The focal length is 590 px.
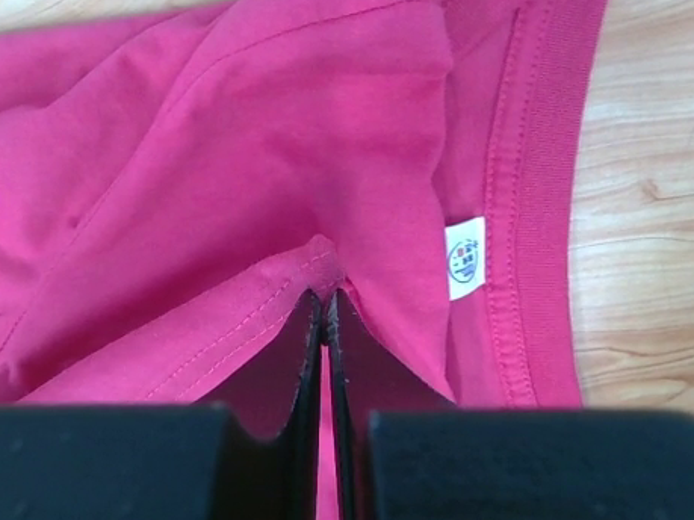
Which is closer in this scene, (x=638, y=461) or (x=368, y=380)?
(x=638, y=461)

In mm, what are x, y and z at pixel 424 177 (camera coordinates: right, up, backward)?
(25, 27, -193)

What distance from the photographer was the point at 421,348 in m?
0.203

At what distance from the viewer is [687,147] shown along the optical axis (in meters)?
0.199

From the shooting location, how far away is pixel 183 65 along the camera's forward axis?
17.6cm

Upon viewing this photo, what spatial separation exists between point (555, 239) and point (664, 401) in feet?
0.278

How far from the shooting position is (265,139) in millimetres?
191

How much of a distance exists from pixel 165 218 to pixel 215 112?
0.043 meters

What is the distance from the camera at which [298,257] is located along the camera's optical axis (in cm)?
17.2

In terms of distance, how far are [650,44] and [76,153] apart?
0.192 m

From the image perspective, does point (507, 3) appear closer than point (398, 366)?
No

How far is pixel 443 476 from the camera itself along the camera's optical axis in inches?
1.23

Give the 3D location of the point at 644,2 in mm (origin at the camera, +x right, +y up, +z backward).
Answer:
(95, 82, -183)

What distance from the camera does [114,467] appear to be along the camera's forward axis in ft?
0.102

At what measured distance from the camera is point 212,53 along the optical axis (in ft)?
0.543

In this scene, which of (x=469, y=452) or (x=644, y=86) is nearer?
(x=469, y=452)

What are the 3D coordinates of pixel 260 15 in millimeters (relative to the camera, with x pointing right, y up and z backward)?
(-24, 68, -158)

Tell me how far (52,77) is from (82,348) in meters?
0.098

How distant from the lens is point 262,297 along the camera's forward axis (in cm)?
17.5

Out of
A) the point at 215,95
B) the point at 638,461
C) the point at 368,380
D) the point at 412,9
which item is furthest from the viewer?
the point at 215,95

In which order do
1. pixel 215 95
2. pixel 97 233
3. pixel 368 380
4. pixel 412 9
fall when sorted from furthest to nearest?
1. pixel 97 233
2. pixel 215 95
3. pixel 412 9
4. pixel 368 380

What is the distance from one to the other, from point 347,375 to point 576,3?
0.498 ft
